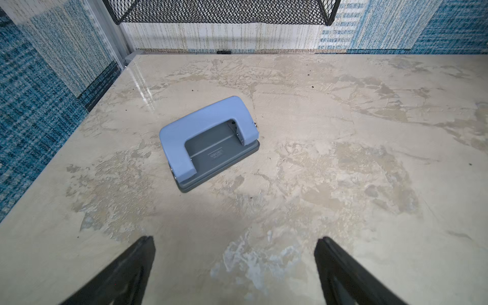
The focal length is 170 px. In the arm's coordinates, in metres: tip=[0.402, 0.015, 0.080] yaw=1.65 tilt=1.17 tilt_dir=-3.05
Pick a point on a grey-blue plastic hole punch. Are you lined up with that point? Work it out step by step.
Grey-blue plastic hole punch: pixel (211, 139)
Going straight down, the gripper lands at: (238, 263)
Offset right in the image ≈ -0.030 m
Offset up in the image ≈ 0.116 m
Image right, in the arm's axes = (cos(yaw), sin(yaw)) = (cos(1.65), sin(1.65)) = (-0.079, 0.997)
Image up, in the arm's axes = (-sin(yaw), cos(yaw)) = (-0.997, -0.079)
Move = offset right * image right + offset up * image up = -0.030 * (-0.079, 0.997) + 0.116 * (-0.997, -0.079) = (-0.113, -0.039) m
Goal = tip + move = (0.402, 0.015) + (-0.113, -0.039) = (0.289, -0.024) m
Length of the move = sqrt((-0.113)^2 + (-0.039)^2) = 0.120 m
Lined up (within 0.02 m)? 0.120 >= 0.02, so no
